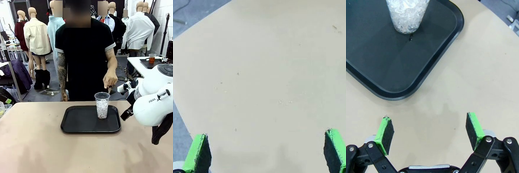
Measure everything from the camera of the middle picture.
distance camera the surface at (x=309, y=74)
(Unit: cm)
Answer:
Around 34.7 centimetres.
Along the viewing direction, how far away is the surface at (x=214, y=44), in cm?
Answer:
Around 39.8 centimetres.
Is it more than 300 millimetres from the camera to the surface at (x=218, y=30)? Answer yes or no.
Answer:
Yes.
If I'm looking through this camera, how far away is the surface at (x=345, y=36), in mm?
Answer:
Around 349 millimetres.
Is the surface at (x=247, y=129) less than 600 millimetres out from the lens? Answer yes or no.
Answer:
Yes.
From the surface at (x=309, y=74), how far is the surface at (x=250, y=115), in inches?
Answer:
Around 4.7 inches.
